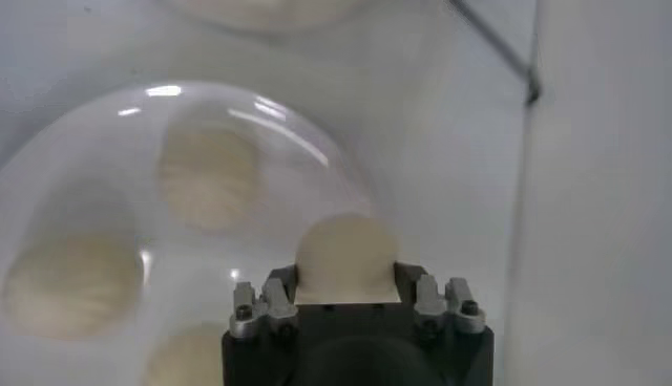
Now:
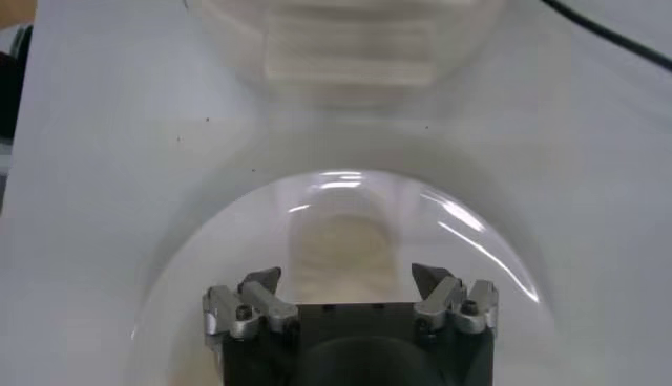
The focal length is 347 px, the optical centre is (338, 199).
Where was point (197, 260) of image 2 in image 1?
[62, 148]
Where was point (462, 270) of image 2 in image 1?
[321, 191]
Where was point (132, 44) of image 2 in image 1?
out of view
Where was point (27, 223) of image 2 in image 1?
out of view
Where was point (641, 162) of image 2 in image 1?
[483, 126]
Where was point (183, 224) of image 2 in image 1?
[51, 114]
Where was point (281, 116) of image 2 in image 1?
[171, 23]
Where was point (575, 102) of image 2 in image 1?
[444, 66]
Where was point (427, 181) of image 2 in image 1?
[305, 112]
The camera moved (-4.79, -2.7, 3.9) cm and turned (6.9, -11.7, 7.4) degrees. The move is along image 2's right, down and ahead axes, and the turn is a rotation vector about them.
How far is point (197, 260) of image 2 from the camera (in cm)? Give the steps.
Same point in image 1: (62, 148)
Lens distortion: small
Without the rotation = (62, 148) rotated by (-6.9, 11.7, -7.4) degrees = (162, 221)
Disparity in y = 221 - 260 = -39 px
Pixels from centre = 221 - 199 = 22 px
Depth = (focal length * move down - pixels from centre * move ahead) / disparity = (347 * (-2.7) - 22 * 3.9) / (-39) = (-936.9 - 85.8) / (-39) = -1022.7 / (-39) = 26.2 cm
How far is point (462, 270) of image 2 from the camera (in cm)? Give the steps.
Same point in image 1: (321, 191)
Lens distortion: small
Without the rotation = (321, 191) rotated by (-6.9, 11.7, -7.4) degrees = (394, 231)
Disparity in x = 394 - 462 = -68 px
Pixels from centre = 394 - 338 = 56 px
Depth = (focal length * move right - pixels from centre * move ahead) / disparity = (347 * (-4.79) - 56 * 3.9) / (-68) = (-1662.13 - 218.4) / (-68) = -1880.53 / (-68) = 27.7 cm
